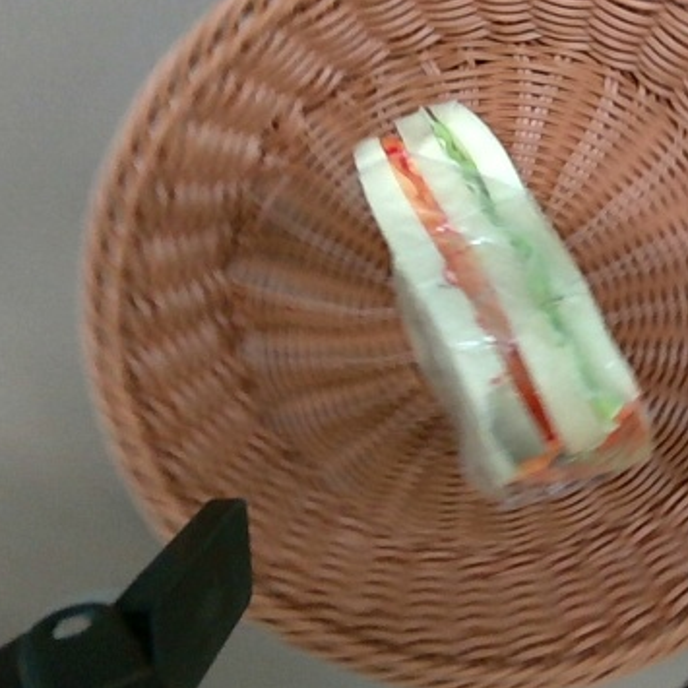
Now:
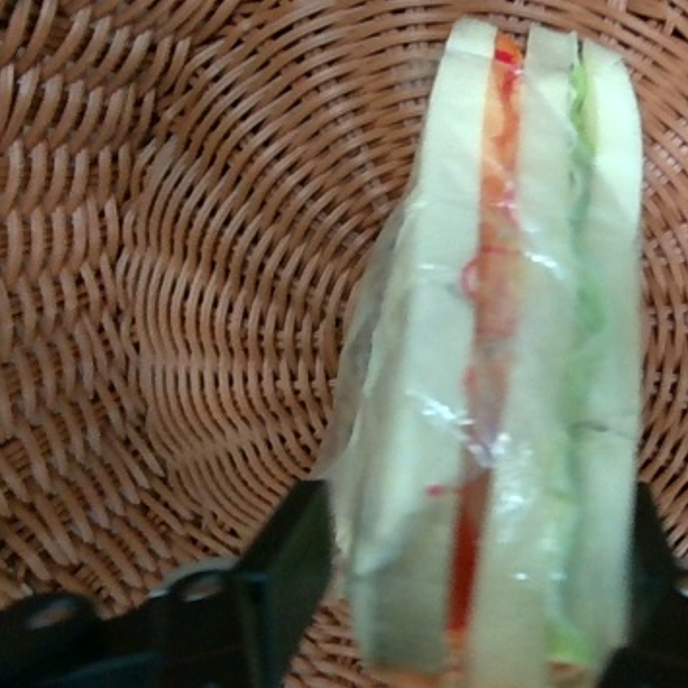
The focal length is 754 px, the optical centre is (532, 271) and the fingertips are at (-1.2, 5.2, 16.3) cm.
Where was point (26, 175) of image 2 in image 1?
[168, 310]
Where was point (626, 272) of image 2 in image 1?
[531, 217]
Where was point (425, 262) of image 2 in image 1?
[421, 284]
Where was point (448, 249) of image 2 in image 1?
[429, 270]
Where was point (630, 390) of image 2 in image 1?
[572, 276]
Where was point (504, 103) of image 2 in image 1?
[408, 175]
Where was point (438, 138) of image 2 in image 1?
[385, 218]
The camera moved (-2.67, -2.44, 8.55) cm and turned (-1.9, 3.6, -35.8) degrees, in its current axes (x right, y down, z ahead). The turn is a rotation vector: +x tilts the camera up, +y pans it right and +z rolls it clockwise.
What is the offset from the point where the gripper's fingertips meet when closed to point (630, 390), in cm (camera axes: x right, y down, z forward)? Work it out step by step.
Same point in image 1: (572, 276)
Lens distortion: small
Without the rotation = (572, 276) rotated by (1.9, -3.6, 35.8) degrees = (525, 261)
Disparity in y = 261 - 390 = -129 px
Pixels from centre = 261 - 271 = -10 px
Depth = (focal length * move down - pixels from centre * move ahead) / disparity = (754 * (-2.44) - (-10) * 8.55) / (-129) = (-1839.76 - (-85.5)) / (-129) = -1754.26 / (-129) = 13.6 cm
Right of the camera = (x - centre x) * depth / focal length = (630 - 532) * 13.6 / 754 = 1.8 cm
Down from the camera = (y - centre y) * depth / focal length = (390 - 271) * 13.6 / 754 = 2.1 cm
From the fingertips = (right, down, depth) - fingertips = (1.8, 2.1, 13.6) - (-1.2, 5.2, 16.3) = (3.0, -3.1, -2.7) cm
Would closing now pinch that exact spot? no
